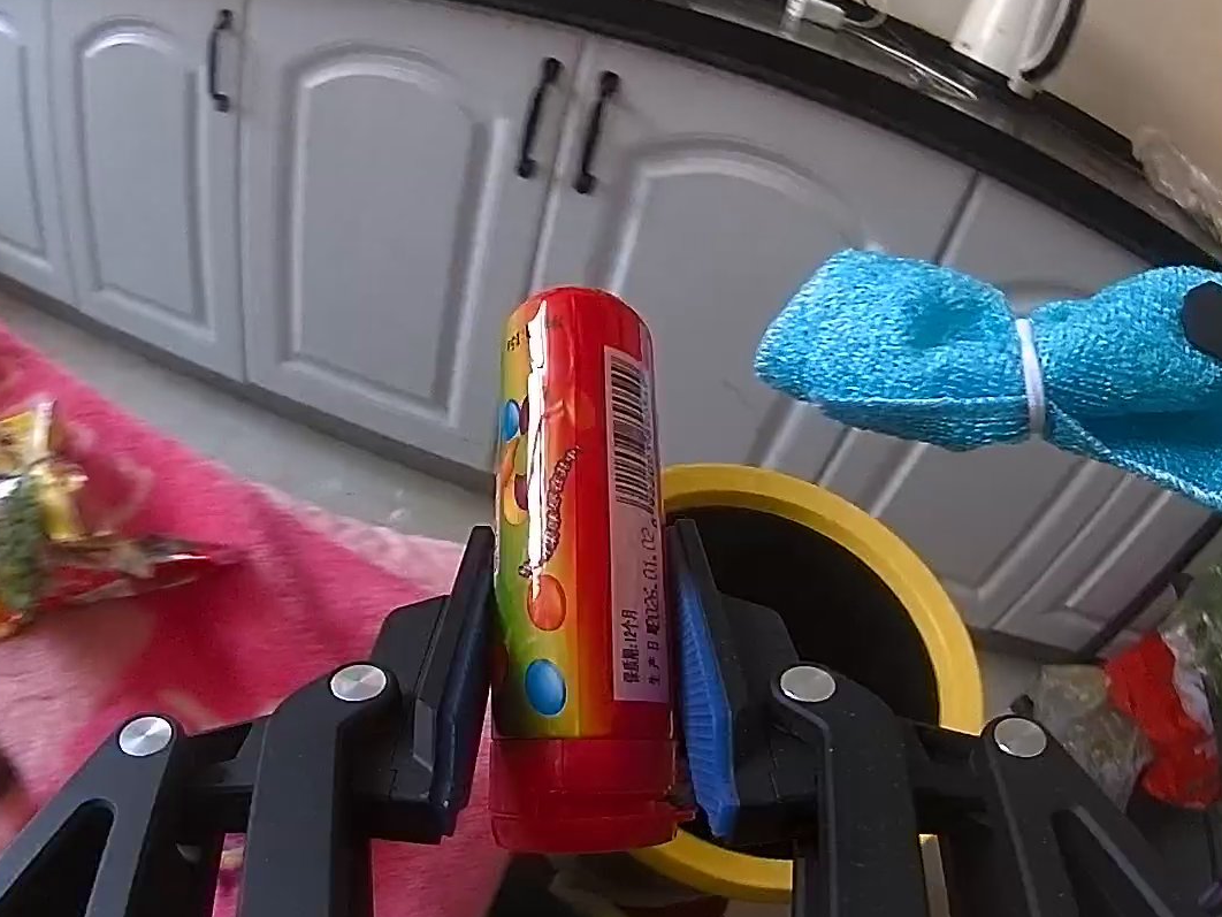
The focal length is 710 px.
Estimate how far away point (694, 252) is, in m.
0.71
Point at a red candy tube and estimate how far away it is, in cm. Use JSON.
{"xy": [583, 750], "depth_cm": 8.6}
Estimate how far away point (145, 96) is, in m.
0.75
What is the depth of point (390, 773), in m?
0.07
